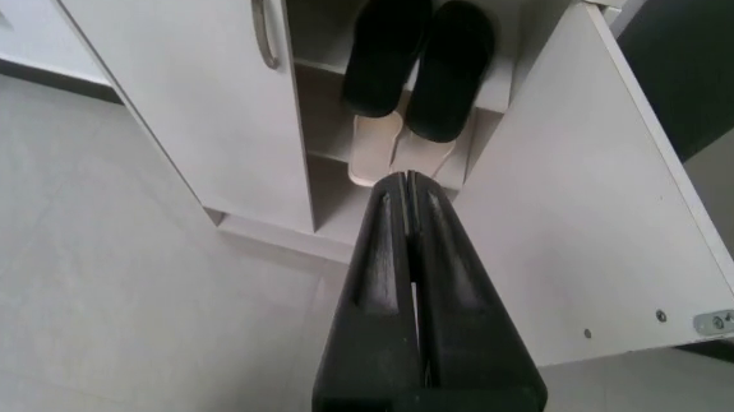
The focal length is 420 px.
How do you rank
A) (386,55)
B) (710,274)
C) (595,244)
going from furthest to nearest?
(386,55)
(595,244)
(710,274)

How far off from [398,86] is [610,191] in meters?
0.30

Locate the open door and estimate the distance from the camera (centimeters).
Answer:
[596, 198], 35.2 centimeters

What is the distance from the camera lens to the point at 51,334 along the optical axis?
0.89 meters

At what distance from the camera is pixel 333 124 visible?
73.8 cm

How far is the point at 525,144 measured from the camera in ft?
1.59

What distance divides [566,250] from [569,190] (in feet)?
0.20

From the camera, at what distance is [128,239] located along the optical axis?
989mm

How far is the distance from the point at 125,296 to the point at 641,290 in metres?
0.97

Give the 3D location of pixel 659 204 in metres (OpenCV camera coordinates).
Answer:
(0.202, -0.001, 0.281)

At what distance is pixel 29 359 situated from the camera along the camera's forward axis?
34.59 inches

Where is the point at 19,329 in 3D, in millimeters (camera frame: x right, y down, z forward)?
(-734, 262, 890)

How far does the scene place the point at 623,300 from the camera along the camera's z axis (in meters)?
0.33

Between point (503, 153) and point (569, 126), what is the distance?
0.17 m

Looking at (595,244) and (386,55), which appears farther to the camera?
(386,55)

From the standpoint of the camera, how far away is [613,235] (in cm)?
33.3

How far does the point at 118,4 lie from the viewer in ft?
1.59

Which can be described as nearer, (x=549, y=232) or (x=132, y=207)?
(x=549, y=232)
